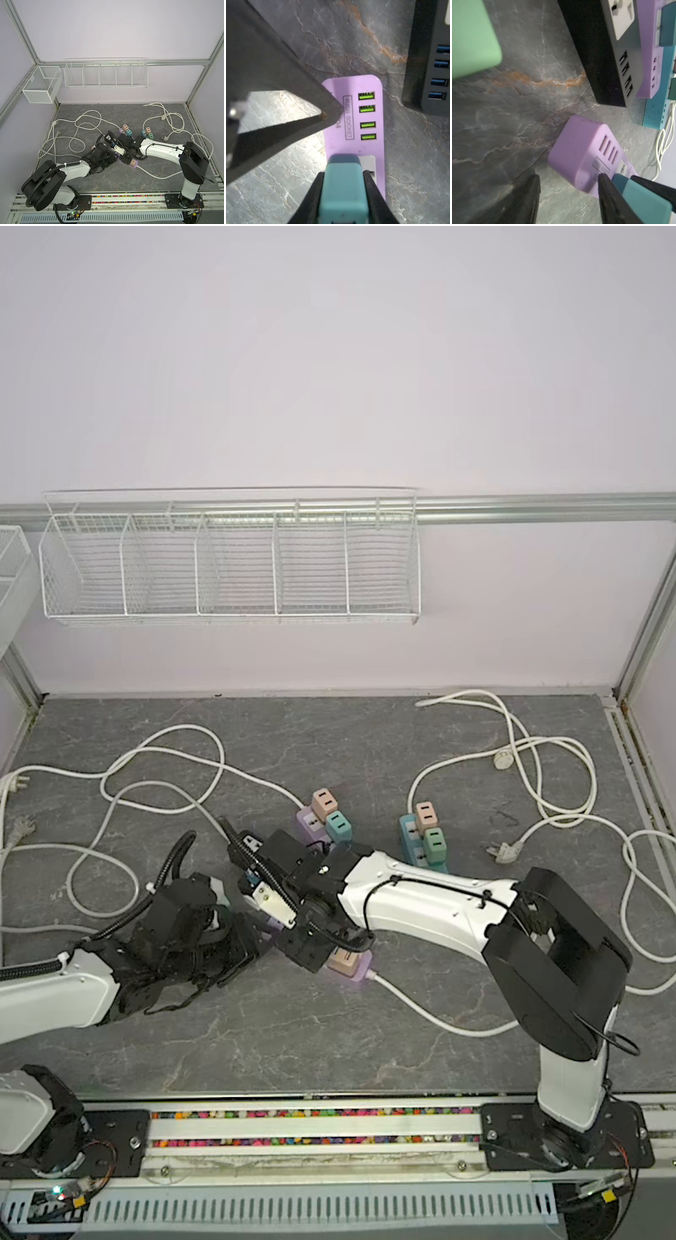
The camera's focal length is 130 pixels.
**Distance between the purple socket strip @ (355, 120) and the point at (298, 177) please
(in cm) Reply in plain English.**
roughly 10.1cm

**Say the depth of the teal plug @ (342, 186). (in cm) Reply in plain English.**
7.4cm.

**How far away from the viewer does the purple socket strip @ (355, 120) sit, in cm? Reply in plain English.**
9.9cm or so.

